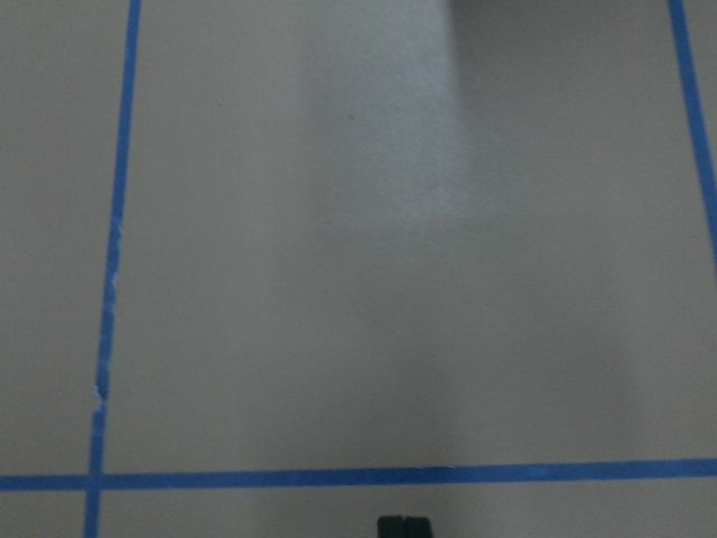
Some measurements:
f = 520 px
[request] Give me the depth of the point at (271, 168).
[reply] 0.371 m
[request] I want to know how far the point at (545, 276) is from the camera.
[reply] 0.330 m
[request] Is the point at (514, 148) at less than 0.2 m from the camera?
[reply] no
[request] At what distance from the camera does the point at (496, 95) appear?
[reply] 0.360 m
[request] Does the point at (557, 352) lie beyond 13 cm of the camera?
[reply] yes
